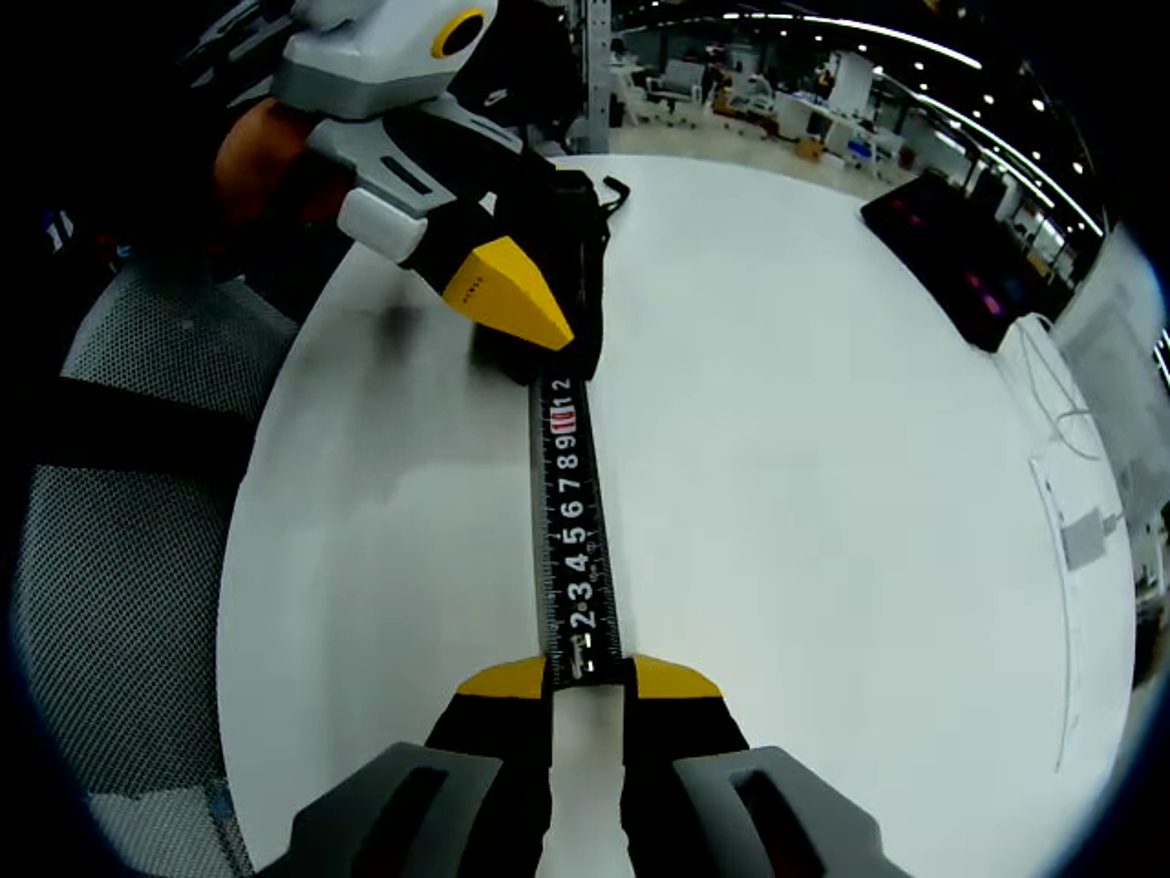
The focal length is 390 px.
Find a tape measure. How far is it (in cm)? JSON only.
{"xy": [574, 577], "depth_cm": 11.8}
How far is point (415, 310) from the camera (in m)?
0.222
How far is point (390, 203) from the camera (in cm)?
9.7
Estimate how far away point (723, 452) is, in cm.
16.3
